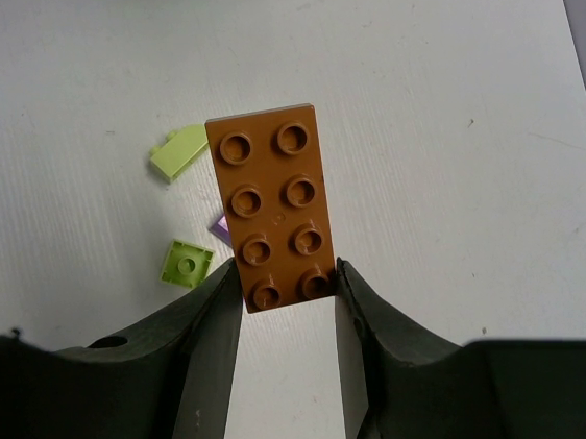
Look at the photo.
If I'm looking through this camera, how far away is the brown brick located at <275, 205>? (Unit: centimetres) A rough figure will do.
around 13cm
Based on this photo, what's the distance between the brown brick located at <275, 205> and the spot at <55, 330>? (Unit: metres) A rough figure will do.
around 0.24m
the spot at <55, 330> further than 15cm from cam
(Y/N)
Y
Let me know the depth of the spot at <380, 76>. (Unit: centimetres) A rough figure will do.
around 38cm
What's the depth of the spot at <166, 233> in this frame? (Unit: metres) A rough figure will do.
around 0.32m
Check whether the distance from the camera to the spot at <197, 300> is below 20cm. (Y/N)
Y
